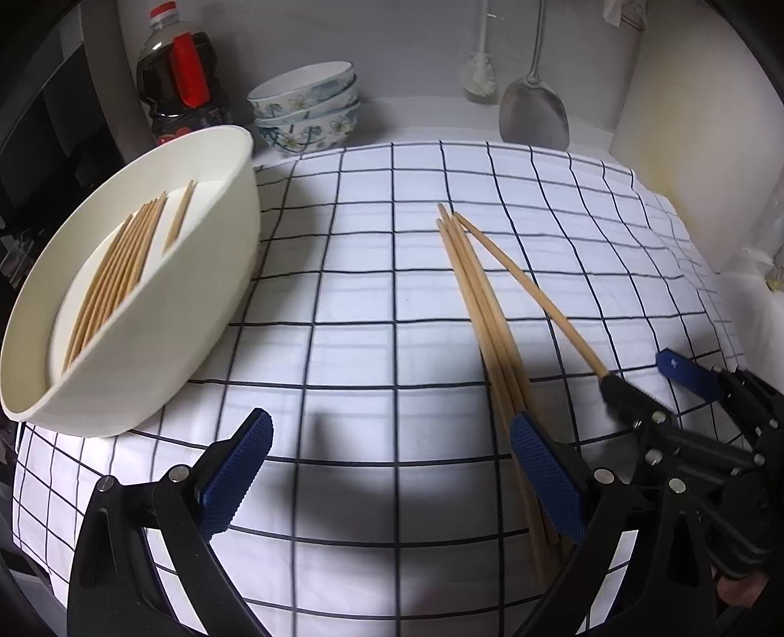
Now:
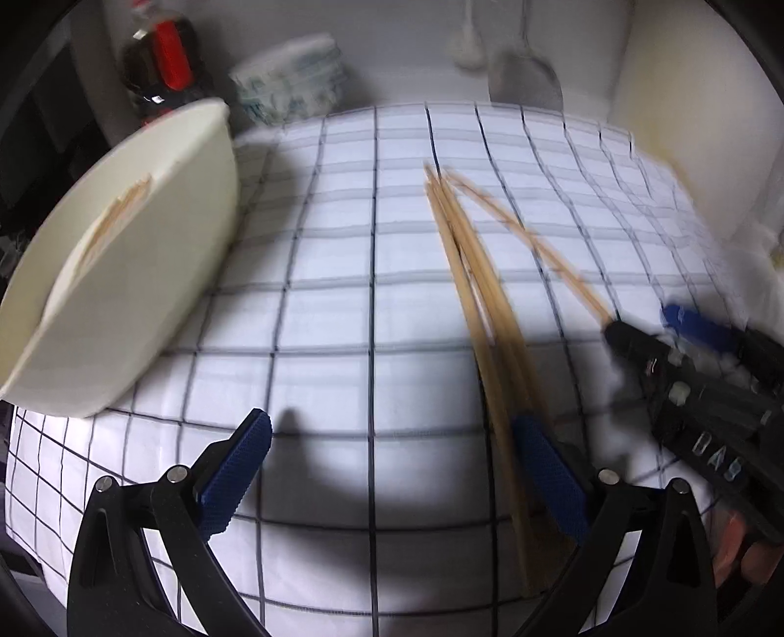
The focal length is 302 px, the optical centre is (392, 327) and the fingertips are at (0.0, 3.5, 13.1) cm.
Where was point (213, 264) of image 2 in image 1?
[241, 296]
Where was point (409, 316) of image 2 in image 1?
[429, 359]
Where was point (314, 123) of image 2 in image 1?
[333, 156]
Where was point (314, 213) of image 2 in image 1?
[336, 252]
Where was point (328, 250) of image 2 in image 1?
[351, 291]
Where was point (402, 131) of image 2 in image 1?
[418, 171]
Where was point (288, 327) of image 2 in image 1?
[316, 366]
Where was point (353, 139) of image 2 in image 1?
[370, 177]
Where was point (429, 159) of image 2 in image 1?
[444, 202]
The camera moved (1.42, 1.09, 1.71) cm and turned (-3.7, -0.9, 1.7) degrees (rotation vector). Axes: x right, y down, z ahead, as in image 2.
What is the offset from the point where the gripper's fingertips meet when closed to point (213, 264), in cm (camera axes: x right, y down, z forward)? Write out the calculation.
Match in image 1: (241, 296)
Lens distortion: too large to triangulate
Depth by eye ≈ 15.2 cm
Right of the camera ≈ -10.5 cm
Down from the camera ≈ -3.7 cm
Offset = (right, down, depth) - fingertips = (-10.5, -3.7, 15.2) - (0.0, 3.5, 13.1) = (-10.5, -7.2, 2.1) cm
Would closing now pinch that exact spot? no
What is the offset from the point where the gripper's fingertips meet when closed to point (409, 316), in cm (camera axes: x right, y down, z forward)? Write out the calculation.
Match in image 1: (429, 359)
Lens distortion: small
With the camera's turn undone = (429, 359) rotated by (3.7, 0.9, -1.7) degrees = (434, 338)
Parallax in x = 434 - 409 = 25 px
Pixels from centre = 434 - 392 = 42 px
Depth = (focal length × move right - pixels from centre × move ahead) / parallax = (302 × 1.42 - 42 × 1.71) / 25 = (428.84 - 71.82) / 25 = 357.02 / 25 = 14.3 cm
Right of the camera = (x - centre x) × depth / focal length = (409 - 392) × 14.3 / 302 = 0.8 cm
Down from the camera = (y - centre y) × depth / focal length = (316 - 327) × 14.3 / 302 = -0.5 cm
Offset = (right, down, depth) - fingertips = (0.8, -0.5, 14.3) - (0.0, 3.5, 13.1) = (0.8, -4.0, 1.2) cm
Would closing now pinch that exact spot? no
